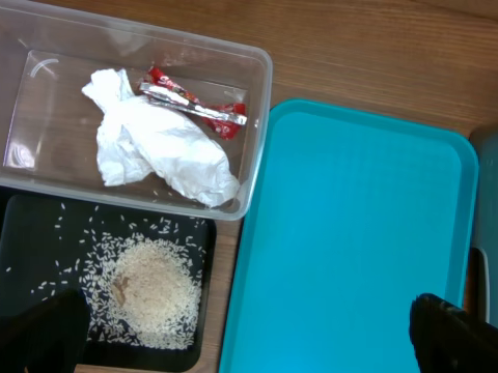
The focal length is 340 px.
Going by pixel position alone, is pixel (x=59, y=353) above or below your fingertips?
below
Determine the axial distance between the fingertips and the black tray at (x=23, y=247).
10.3 inches
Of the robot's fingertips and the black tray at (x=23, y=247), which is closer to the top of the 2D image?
the black tray at (x=23, y=247)
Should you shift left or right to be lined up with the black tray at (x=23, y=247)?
left
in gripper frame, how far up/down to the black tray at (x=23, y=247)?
down by 6.7 inches
